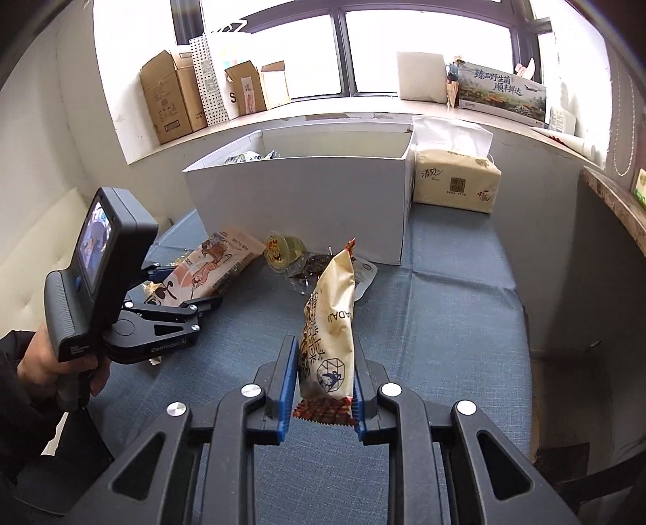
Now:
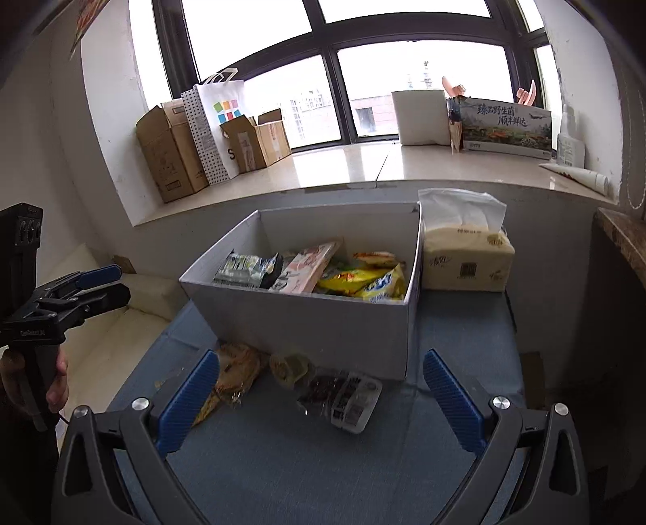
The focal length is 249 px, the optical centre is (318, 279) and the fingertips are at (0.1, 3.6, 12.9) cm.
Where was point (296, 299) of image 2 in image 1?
[295, 161]
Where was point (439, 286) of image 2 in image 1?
[430, 200]
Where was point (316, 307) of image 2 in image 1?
[317, 168]
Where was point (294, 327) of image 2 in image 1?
[293, 198]
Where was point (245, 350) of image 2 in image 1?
[239, 235]
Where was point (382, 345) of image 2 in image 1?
[379, 213]
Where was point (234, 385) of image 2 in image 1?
[226, 267]
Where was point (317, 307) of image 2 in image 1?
[318, 169]
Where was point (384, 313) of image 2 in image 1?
[383, 167]
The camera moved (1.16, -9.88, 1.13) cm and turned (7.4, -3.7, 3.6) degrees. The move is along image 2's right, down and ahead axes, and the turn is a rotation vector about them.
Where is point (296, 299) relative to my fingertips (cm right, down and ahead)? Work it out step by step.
In image 1: (295, 161)
Lens distortion: too large to triangulate
Depth ≈ 21.8 cm
Right of the camera = (x − centre x) × depth ÷ focal length = (296 − 318) × 21.8 ÷ 249 = -1.9 cm
Down from the camera = (y − centre y) × depth ÷ focal length = (299 − 279) × 21.8 ÷ 249 = 1.8 cm
From the fingertips = (right, down, depth) − fingertips = (-1.9, 1.8, 21.8) − (0.1, 3.6, 12.9) = (-2.0, -1.8, 8.9) cm
Would the fingertips close on that exact spot? no
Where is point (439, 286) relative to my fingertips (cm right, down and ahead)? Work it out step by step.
In image 1: (430, 200)
Lens distortion: too large to triangulate
Depth ≈ 33.0 cm
Right of the camera ≈ 17.5 cm
Down from the camera ≈ 0.9 cm
From the fingertips = (right, down, depth) − fingertips = (17.5, 0.9, 33.0) − (0.1, 3.6, 12.9) = (17.4, -2.7, 20.1) cm
Would the fingertips close on that exact spot? no
